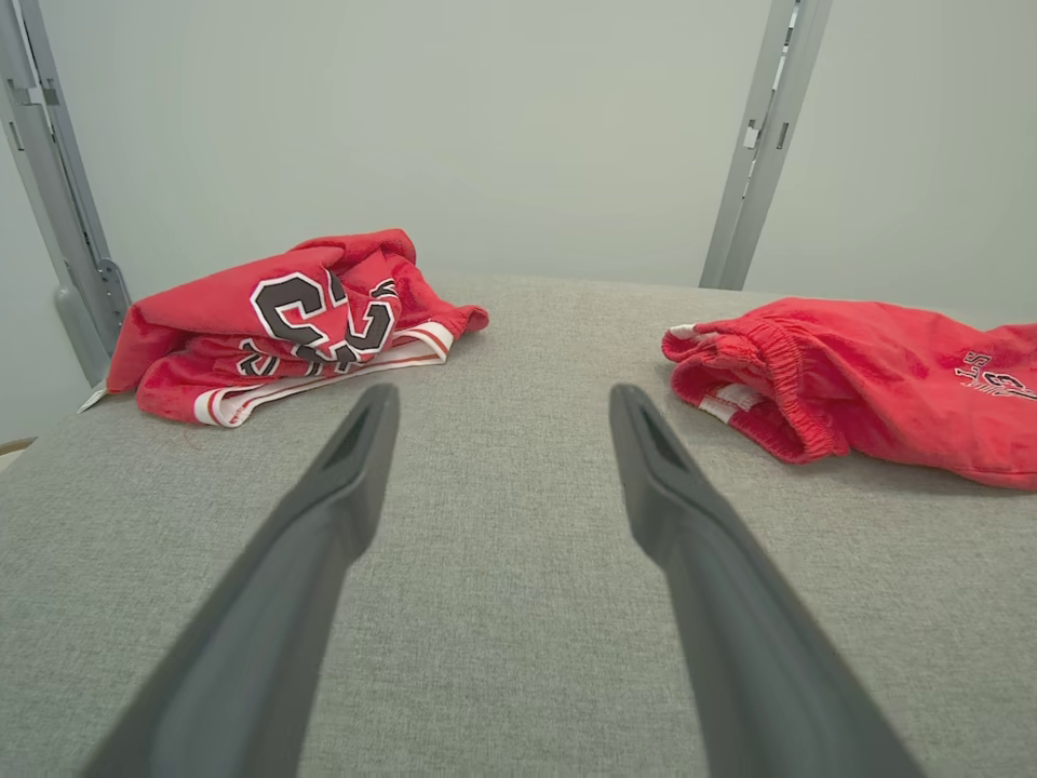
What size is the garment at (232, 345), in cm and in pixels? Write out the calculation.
True size ≈ 22.4 cm
Endpoints: (106, 385), (428, 285)
Apparent size = √((428 − 106)² + (385 − 285)²) = 337 px
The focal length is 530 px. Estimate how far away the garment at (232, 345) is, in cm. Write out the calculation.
Distance from the camera = focal length × true size / apparent size = 530 × 22.4 / 337 = 35.2 cm
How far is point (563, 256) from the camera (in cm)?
84.3
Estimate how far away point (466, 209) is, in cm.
80.8
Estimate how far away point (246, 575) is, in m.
0.06
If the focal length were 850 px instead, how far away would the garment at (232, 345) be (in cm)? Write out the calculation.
Distance from the camera = focal length × true size / apparent size = 850 × 22.4 / 337 = 56.5 cm
